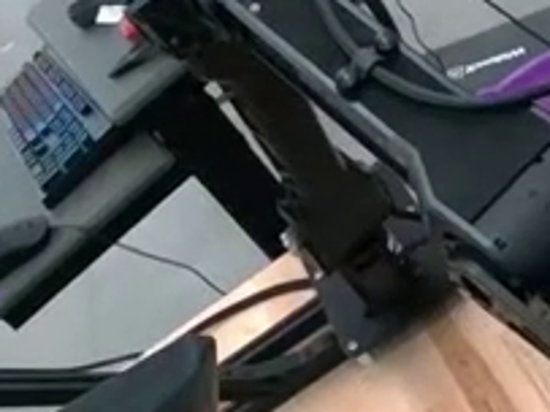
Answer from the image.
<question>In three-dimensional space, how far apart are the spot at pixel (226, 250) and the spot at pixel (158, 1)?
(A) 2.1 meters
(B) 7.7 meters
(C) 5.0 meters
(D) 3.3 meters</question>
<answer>A</answer>
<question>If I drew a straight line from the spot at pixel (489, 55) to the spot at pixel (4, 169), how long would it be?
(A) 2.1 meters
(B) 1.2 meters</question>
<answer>B</answer>
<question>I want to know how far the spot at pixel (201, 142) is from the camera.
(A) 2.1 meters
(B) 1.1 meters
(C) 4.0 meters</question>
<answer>B</answer>
